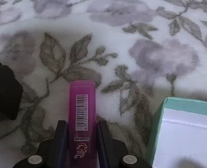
**I want to know how far the translucent magenta plastic highlighter pen located at (x=81, y=130) is from the camera. Tell me briefly.**
I'd estimate 113 millimeters.

**I want to know how far point (x=140, y=21) is from the camera. Tell me briefly.**
I'd estimate 189 millimeters.

**I want to know how far point (x=204, y=110) is from the camera. Tell me briefly.**
I'd estimate 115 millimeters.

**I want to know how far point (x=169, y=63) is from the camera. Tell me briefly.**
I'd estimate 160 millimeters.

**I want to know how far point (x=31, y=107) is from the camera. Tell me briefly.**
I'd estimate 141 millimeters.

**I want to know how far point (x=143, y=13) is from the camera. Tell me briefly.**
I'd estimate 195 millimeters.

**Estimate depth: point (x=198, y=165). Tell me briefly.**
I'd estimate 114 millimeters.

